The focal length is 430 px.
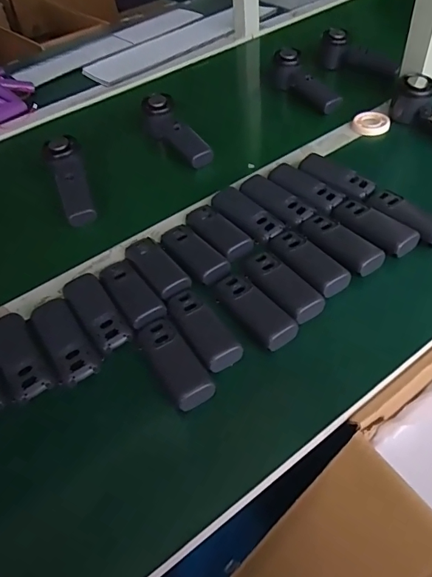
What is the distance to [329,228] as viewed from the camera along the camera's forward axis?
0.527 metres

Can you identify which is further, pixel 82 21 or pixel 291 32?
pixel 82 21

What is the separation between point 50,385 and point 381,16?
1.147 meters

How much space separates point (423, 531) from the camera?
1.116 ft

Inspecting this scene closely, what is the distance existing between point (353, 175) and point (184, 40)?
67.5 centimetres

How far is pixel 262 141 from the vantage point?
112.4 centimetres

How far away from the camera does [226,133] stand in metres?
1.066

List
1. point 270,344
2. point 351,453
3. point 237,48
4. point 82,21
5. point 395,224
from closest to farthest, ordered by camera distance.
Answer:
point 351,453
point 270,344
point 395,224
point 237,48
point 82,21

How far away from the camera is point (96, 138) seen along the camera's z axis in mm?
703

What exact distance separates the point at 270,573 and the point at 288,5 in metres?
1.127

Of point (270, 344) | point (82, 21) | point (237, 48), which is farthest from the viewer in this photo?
point (82, 21)

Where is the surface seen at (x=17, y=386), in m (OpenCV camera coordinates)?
(-0.196, 0.097, 0.431)

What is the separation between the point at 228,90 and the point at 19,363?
2.678 feet

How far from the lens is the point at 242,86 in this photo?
1019 millimetres

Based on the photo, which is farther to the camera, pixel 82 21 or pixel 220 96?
pixel 82 21

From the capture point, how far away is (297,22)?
3.334 feet

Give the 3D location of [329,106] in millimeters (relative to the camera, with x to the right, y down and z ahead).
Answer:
(185, -296, 705)

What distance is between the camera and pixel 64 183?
610mm

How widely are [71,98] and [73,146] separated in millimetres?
252

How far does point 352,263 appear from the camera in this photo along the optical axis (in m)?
0.479

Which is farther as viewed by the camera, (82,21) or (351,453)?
(82,21)

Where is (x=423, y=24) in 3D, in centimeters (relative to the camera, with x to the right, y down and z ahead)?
(29.9, -38.1, 62.5)

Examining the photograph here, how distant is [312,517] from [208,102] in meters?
0.880
